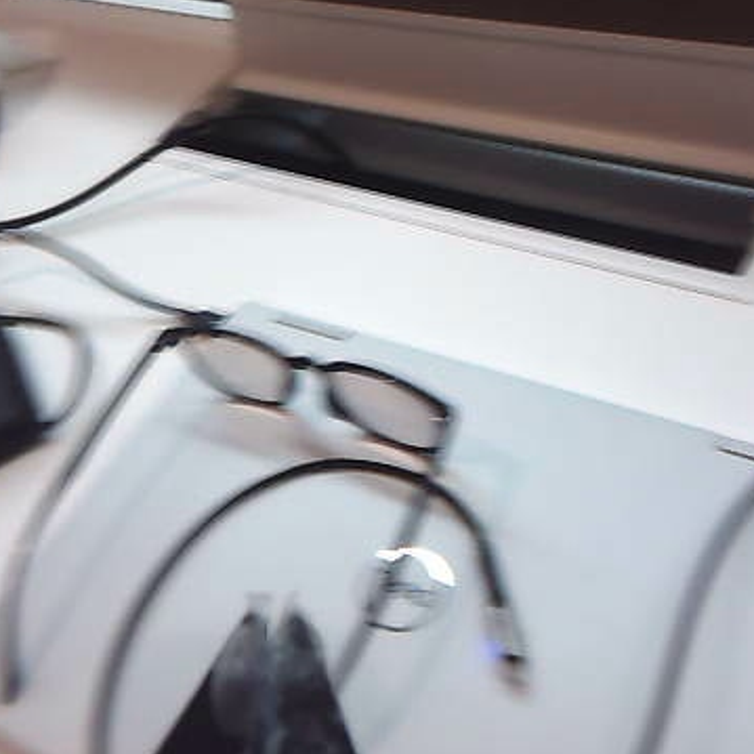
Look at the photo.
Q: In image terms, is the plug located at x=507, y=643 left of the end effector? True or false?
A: false
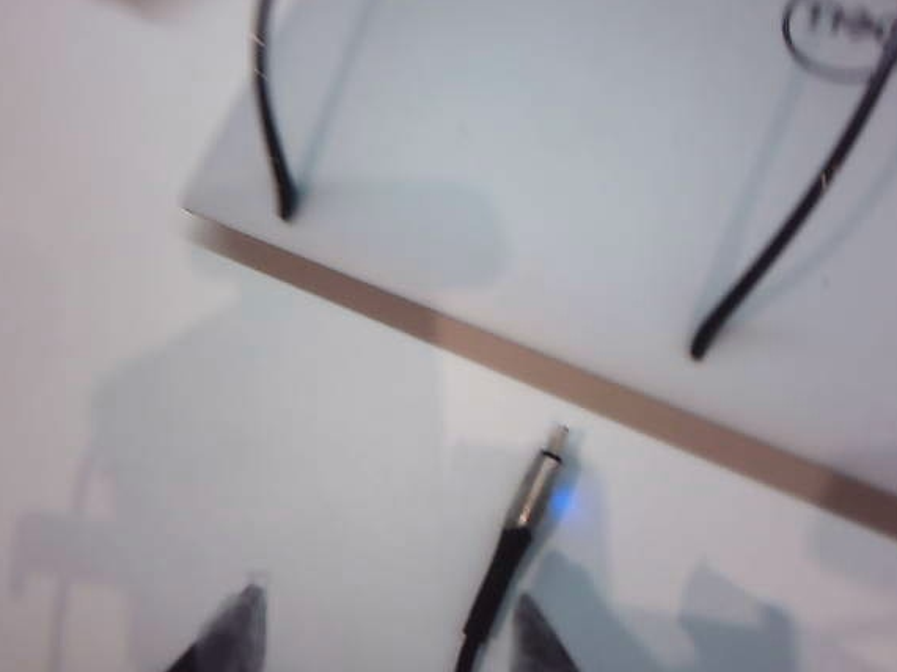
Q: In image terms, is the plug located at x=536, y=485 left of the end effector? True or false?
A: false
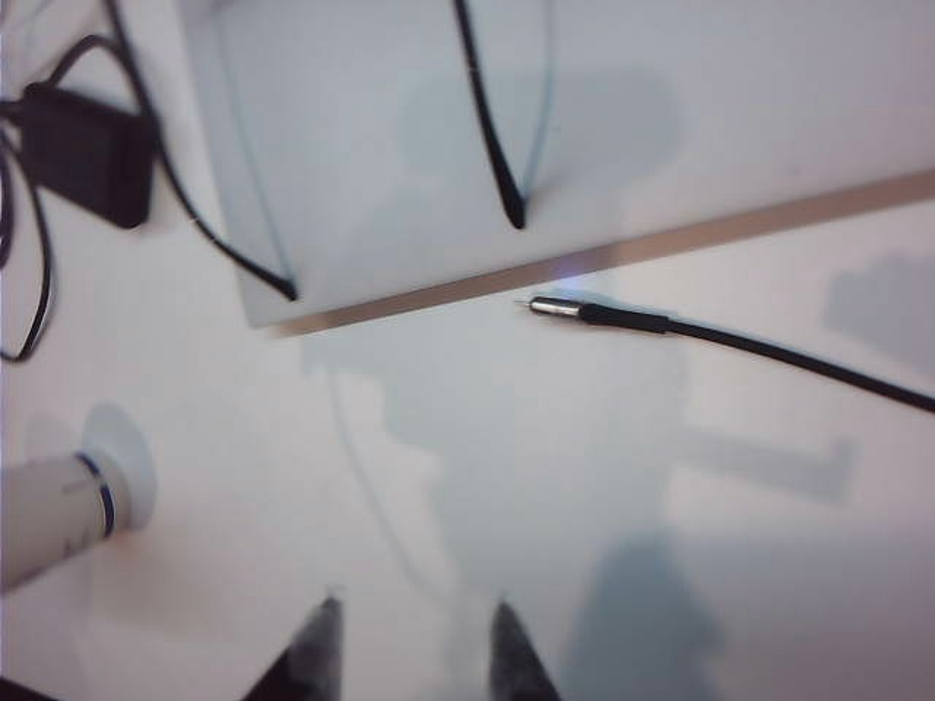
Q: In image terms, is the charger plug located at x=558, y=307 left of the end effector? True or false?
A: false
